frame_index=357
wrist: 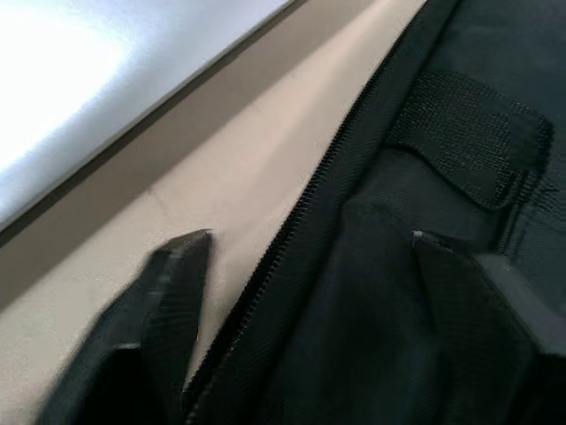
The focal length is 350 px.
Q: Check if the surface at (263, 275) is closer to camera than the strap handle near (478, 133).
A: Yes.
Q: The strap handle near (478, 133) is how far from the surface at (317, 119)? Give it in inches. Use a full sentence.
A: The distance of the surface at (317, 119) from the strap handle near (478, 133) is about 2.3 inches.
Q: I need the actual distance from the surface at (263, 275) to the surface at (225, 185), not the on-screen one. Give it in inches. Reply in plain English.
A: Straight-line distance, the surface at (263, 275) to the surface at (225, 185): 1.3 inches.
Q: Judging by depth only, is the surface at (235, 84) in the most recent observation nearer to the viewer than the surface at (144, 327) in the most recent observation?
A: No.
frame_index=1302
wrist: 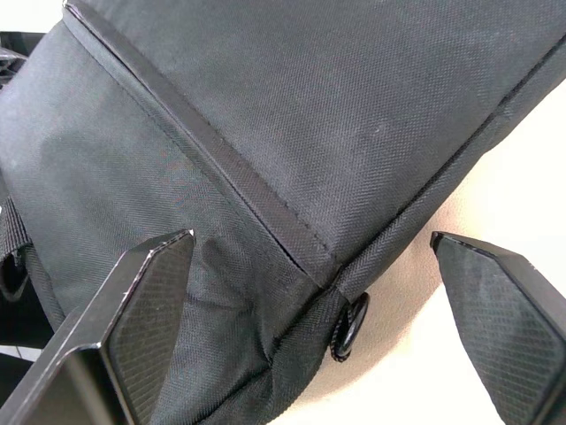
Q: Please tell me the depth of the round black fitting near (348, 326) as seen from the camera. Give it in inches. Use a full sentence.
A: The depth of the round black fitting near (348, 326) is 3.9 inches.
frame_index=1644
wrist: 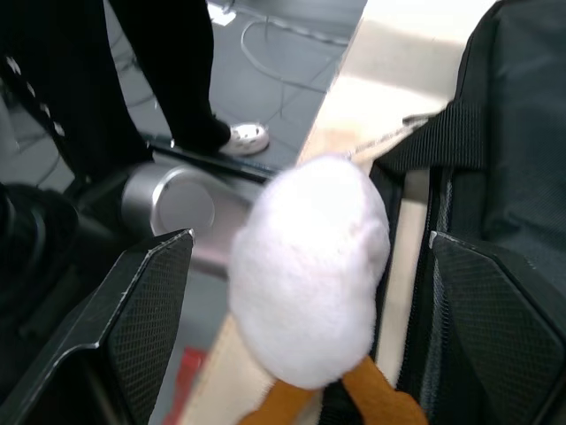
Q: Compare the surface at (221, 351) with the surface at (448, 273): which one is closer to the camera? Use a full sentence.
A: Looking at the surface at (221, 351) and the surface at (448, 273), the camera sits closer to the surface at (448, 273).
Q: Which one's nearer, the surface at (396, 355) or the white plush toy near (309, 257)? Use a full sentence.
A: Looking at the surface at (396, 355) and the white plush toy near (309, 257), what sits nearer the lens is the white plush toy near (309, 257).
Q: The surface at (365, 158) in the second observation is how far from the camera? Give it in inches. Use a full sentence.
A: The distance between the camera and the surface at (365, 158) in the second observation comes out to 3.8 inches.
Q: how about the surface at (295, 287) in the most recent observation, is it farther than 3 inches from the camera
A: Yes.
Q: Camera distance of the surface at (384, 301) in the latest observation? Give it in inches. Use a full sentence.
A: Seen from the camera, the surface at (384, 301) in the latest observation lies at a depth of 5.6 inches.
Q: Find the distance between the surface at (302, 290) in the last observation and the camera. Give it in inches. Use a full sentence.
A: The z-distance from the camera to the surface at (302, 290) in the last observation is 4.2 inches.
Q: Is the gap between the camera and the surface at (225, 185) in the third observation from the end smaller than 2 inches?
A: No.
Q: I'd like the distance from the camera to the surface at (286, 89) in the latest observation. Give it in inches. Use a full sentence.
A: The depth of the surface at (286, 89) in the latest observation is 47.8 inches.
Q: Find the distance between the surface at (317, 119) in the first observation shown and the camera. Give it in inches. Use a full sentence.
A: The distance from the camera to the surface at (317, 119) in the first observation shown is 4.8 inches.
